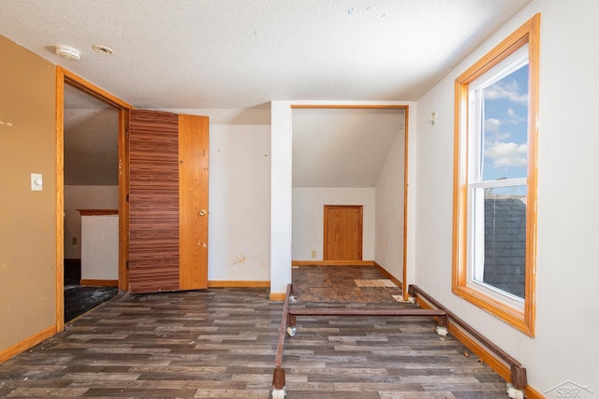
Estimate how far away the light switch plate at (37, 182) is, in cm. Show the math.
Opposite edges: (36, 173), (36, 191)
Actual span ≈ 13.5 cm
Span in the image = 191 − 173 = 18 px
Focal length ≈ 260 px
Distance from the camera = focal length × actual span / span in the image = 260 × 13.5 / 18 = 195.0 cm
